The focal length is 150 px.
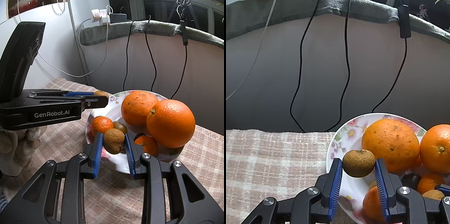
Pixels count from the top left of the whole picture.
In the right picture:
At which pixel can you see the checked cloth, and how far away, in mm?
(241, 161), 165 mm

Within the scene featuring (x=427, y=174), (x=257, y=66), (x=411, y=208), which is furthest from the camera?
(x=257, y=66)

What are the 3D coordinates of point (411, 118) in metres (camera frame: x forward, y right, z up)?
(0.415, 0.223, -0.017)

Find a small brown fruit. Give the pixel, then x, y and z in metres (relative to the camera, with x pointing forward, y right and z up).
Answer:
(359, 163), at (0.108, 0.016, -0.039)

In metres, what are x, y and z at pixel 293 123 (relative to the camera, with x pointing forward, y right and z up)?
(0.394, -0.121, -0.028)

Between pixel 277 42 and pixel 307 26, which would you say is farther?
pixel 277 42

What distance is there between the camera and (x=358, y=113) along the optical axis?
1.264 ft

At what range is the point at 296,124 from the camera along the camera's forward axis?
0.397 metres

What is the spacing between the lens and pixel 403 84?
0.334m

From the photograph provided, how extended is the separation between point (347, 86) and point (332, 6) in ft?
0.572

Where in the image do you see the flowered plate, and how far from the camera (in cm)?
(337, 137), 18.2 cm

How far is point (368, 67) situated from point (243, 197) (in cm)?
31.4

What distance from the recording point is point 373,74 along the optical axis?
313 mm

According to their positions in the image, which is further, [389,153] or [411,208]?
[389,153]

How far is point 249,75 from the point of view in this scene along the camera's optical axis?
0.964ft

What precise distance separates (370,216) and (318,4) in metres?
0.305

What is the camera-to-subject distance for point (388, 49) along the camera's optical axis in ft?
0.900

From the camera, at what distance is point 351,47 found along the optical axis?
0.272m

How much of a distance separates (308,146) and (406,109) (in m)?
0.306

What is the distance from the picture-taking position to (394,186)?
77mm
